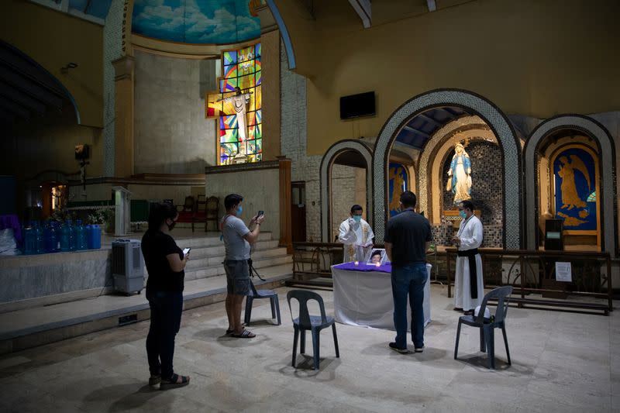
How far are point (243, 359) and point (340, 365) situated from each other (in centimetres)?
105

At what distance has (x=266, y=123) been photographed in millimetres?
13461

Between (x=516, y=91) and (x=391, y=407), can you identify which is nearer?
(x=391, y=407)

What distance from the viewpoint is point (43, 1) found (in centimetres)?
1427

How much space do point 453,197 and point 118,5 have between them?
1360 cm

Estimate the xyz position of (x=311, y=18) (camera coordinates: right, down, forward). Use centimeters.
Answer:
(3, -548, 1247)

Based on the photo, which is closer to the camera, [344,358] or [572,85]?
[344,358]

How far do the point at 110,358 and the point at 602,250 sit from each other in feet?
26.3

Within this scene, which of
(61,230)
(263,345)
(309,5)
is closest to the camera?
(263,345)

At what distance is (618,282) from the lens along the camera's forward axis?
7.70 meters

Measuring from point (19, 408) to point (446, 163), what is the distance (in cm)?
1113

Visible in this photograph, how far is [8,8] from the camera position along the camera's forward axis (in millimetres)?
13477

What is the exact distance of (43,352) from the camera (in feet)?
16.3

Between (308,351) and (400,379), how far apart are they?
1233mm

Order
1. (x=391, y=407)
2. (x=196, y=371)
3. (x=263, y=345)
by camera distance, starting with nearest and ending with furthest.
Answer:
(x=391, y=407) → (x=196, y=371) → (x=263, y=345)

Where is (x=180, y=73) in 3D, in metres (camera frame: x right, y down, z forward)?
(-5.07, -5.17, 16.72)

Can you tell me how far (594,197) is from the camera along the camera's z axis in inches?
415

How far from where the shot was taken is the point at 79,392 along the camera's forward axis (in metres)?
3.82

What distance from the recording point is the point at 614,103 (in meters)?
8.46

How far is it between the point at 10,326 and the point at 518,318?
6844 millimetres

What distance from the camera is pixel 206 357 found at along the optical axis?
15.4ft

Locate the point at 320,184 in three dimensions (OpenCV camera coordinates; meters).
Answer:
(0.27, -0.58, 11.09)

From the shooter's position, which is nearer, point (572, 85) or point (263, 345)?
point (263, 345)
